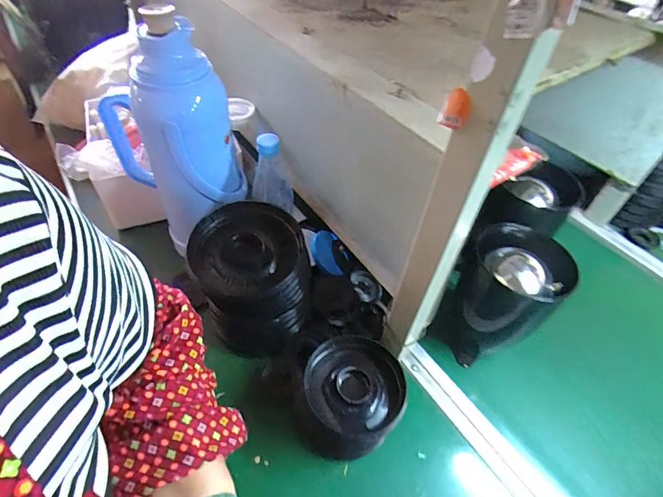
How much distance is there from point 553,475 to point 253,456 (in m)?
0.40

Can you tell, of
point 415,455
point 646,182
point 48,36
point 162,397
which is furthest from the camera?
point 48,36

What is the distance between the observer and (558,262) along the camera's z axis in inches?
20.23

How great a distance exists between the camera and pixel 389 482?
1.555 feet

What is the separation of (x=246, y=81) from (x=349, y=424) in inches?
25.87

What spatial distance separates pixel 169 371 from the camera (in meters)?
0.36

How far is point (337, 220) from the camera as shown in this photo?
0.68m

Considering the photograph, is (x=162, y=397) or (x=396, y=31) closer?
(x=162, y=397)

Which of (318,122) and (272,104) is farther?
(272,104)

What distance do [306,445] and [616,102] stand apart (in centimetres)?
75.1

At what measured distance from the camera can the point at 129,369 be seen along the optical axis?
317 mm

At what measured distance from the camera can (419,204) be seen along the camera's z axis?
0.46 m

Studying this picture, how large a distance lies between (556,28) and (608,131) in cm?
61.3

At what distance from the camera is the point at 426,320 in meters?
0.54

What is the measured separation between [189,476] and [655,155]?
907 millimetres

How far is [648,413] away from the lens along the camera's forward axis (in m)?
0.56

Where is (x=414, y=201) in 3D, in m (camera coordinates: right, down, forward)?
(0.101, -0.058, 0.474)

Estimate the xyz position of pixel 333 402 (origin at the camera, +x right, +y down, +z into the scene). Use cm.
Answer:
(0.3, 18.5, 46.4)

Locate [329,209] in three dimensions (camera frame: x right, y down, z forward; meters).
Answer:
(-0.004, -0.069, 0.690)

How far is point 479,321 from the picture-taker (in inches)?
22.69

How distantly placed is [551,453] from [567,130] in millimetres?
576

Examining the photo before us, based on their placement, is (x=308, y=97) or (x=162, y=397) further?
(x=308, y=97)

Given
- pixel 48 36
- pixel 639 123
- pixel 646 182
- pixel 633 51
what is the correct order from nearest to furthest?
pixel 633 51 → pixel 639 123 → pixel 646 182 → pixel 48 36
